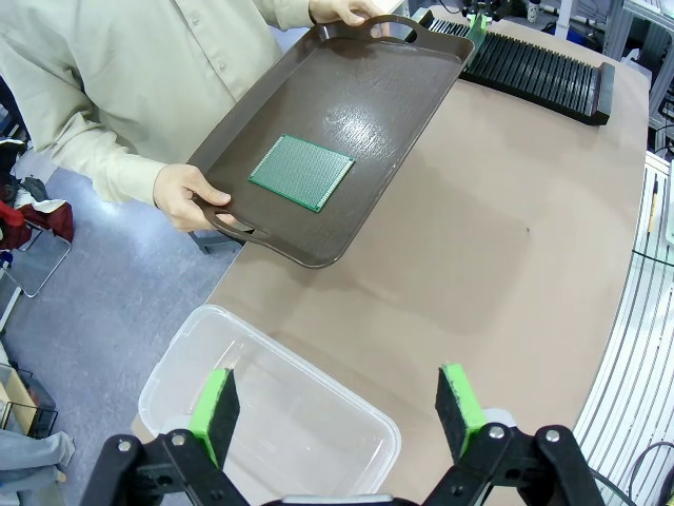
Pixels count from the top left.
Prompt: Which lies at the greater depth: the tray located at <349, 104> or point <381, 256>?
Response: point <381, 256>

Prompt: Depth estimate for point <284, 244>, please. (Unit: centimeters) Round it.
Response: around 43 cm

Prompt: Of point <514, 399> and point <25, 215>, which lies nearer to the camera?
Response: point <514, 399>

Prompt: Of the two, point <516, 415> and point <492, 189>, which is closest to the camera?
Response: point <516, 415>

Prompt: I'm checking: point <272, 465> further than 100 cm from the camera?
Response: no

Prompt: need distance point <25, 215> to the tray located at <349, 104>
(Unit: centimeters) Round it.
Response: around 215 cm

